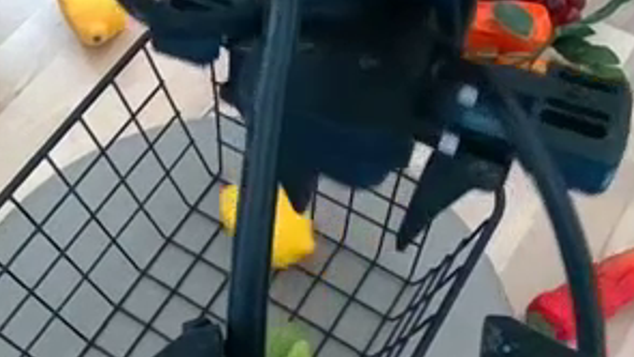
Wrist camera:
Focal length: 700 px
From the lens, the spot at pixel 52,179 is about 498 mm away.
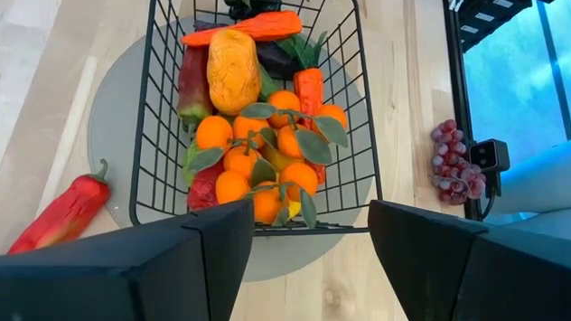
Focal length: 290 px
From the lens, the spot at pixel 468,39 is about 877 mm away.
